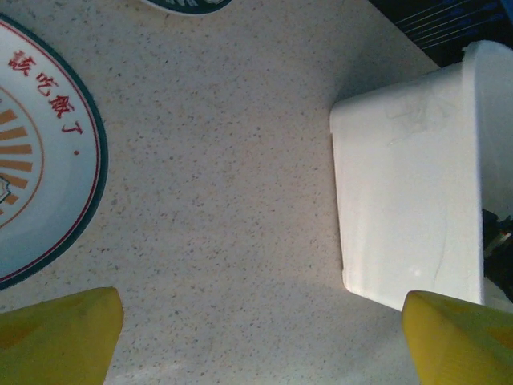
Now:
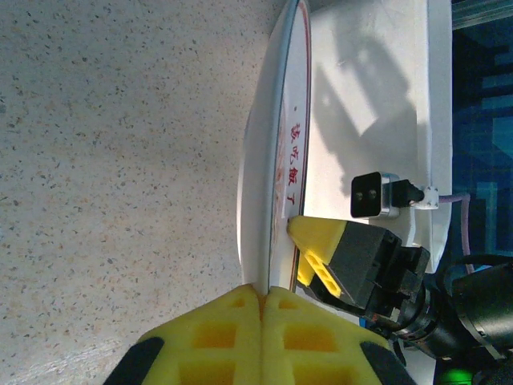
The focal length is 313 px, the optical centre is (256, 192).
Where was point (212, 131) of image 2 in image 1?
[269, 201]
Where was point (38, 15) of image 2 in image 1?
[143, 132]
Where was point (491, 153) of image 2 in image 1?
out of view
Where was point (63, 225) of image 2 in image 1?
[146, 285]
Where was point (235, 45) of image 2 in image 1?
[295, 124]
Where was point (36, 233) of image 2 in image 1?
[127, 290]
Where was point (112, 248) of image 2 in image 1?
[179, 302]
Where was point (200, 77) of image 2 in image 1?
[262, 157]
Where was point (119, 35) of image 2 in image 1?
[198, 135]
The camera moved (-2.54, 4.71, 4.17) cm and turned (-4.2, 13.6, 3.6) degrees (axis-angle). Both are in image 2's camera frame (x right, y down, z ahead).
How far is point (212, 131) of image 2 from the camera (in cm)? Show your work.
In image 1: (269, 201)
Lens distortion: small
Corrected for the turn = (269, 201) rotated by (4.2, -13.6, -3.6) degrees = (194, 179)
Disparity in y = 179 - 131 = 48 px
Pixels from centre = 179 - 192 = -13 px
Depth = (focal length × move down - pixels from centre × move ahead) / disparity = (313 × 4.71 - (-13) × 4.17) / 48 = (1474.23 - (-54.21)) / 48 = 1528.44 / 48 = 31.8 cm
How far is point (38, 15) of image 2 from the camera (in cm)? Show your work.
In image 1: (143, 132)
Lens distortion: small
Corrected for the turn = (143, 132) rotated by (4.2, -13.6, -3.6) degrees = (41, 109)
Disparity in y = 109 - 15 = 94 px
Pixels from centre = 109 - 192 = -83 px
Depth = (focal length × move down - pixels from centre × move ahead) / disparity = (313 × 4.71 - (-83) × 4.17) / 94 = (1474.23 - (-346.11)) / 94 = 1820.34 / 94 = 19.4 cm
